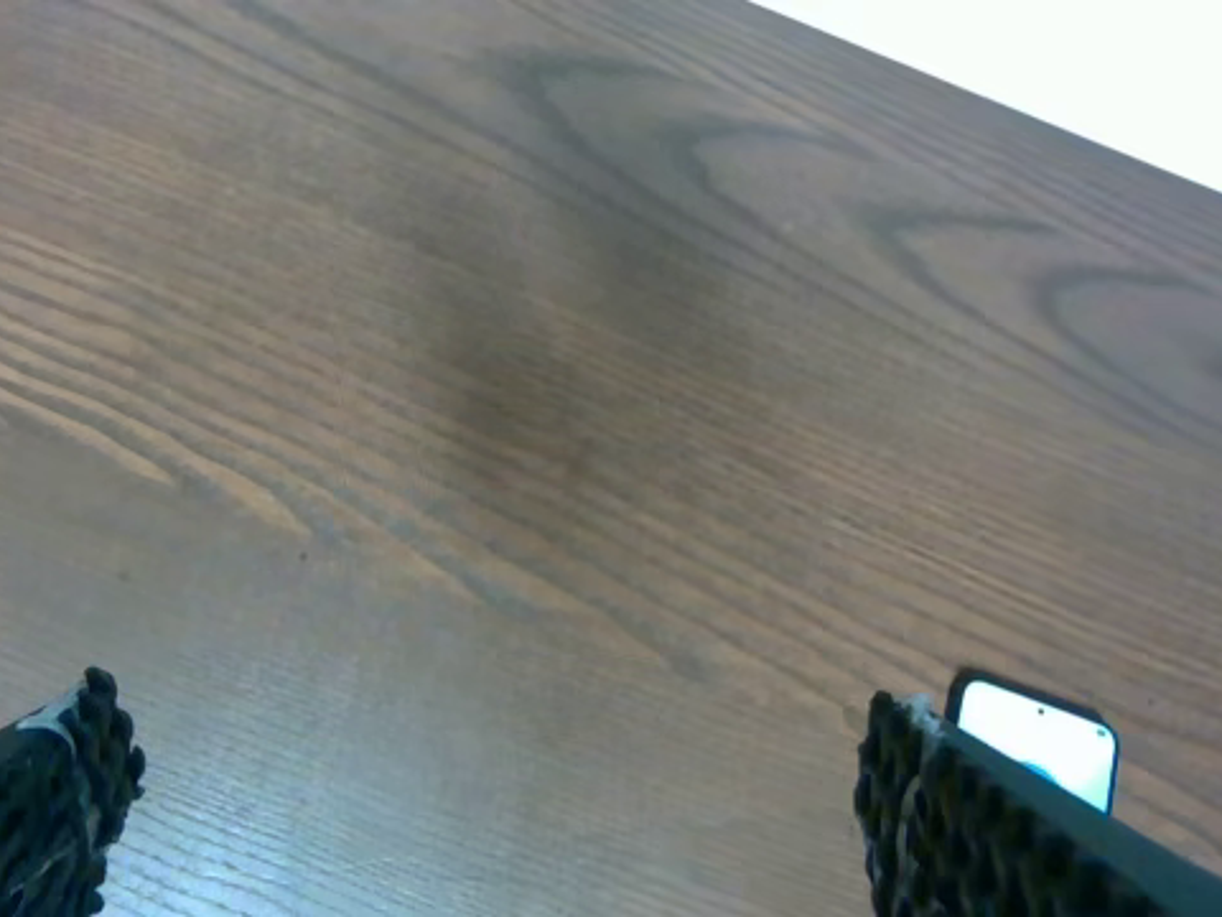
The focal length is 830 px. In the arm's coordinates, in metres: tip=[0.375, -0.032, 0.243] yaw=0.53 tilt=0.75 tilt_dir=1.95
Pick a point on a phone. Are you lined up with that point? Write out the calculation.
Phone: at (1042, 729)
Where the gripper would land if it went straight down: (410, 710)
Gap right in the picture ≈ 0.273 m
Gap up in the picture ≈ -0.006 m
Picture right, in the arm's axes = (cos(yaw), sin(yaw)) = (cos(0.53), sin(0.53)) = (0.863, 0.506)
Picture up, in the arm's axes = (-sin(yaw), cos(yaw)) = (-0.506, 0.863)
Move = gap right · picture right + gap up · picture up = 0.273 · (0.863, 0.506) + (-0.006) · (-0.506, 0.863) = (0.239, 0.133) m
Target = tip + move = (0.375, -0.032) + (0.239, 0.133) = (0.614, 0.101) m
Distance to move = √(0.239² + 0.133²) = 0.274 m
Lined up (within 0.02 m)? 0.274 ≥ 0.02, so no
